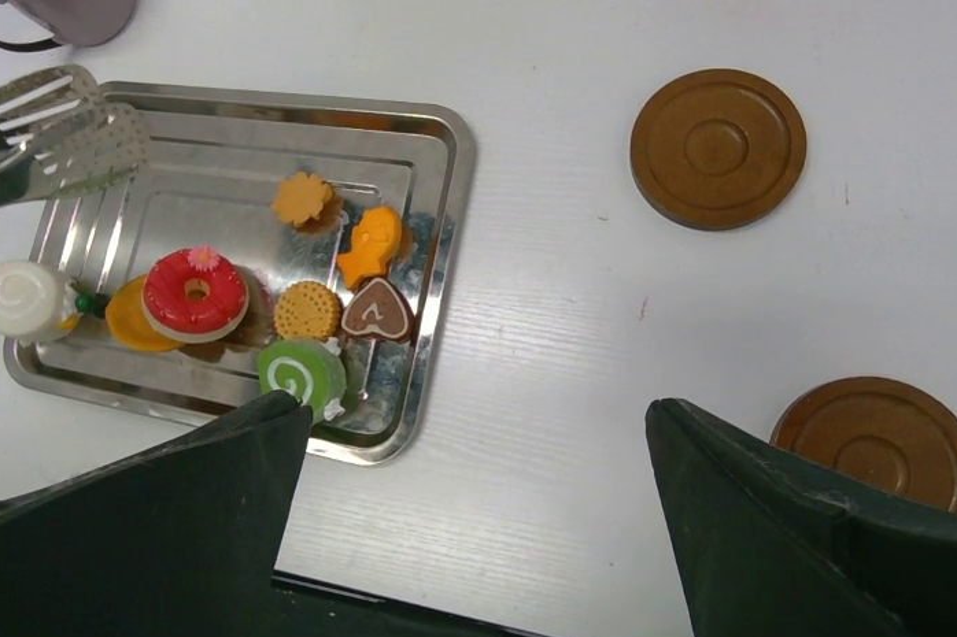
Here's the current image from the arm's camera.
- Quick one: left or right to back the gripper off from the steel tray at (236, 140)?
(A) left
(B) right
- B
- Straight-line from the fingertips, is the red donut further than 60cm away?
(A) No
(B) Yes
- A
- Relative to the photo, should the red donut be pushed down or up so it arrives at the steel tray at (236, 140)?
(A) up
(B) down
- A
